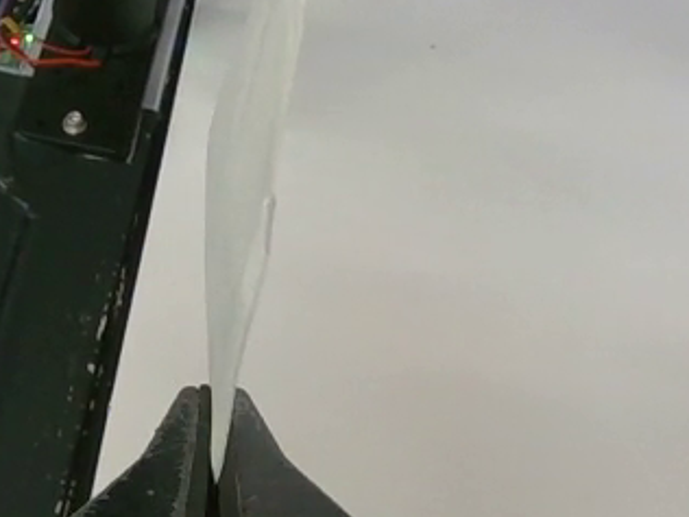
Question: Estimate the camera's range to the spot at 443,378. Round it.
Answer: 49 centimetres

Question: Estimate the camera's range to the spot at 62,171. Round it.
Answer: 49 centimetres

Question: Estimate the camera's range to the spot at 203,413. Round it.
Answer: 12 centimetres

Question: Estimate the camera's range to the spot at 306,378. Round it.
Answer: 47 centimetres

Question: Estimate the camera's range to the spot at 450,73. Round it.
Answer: 60 centimetres

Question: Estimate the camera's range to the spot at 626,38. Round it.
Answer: 66 centimetres

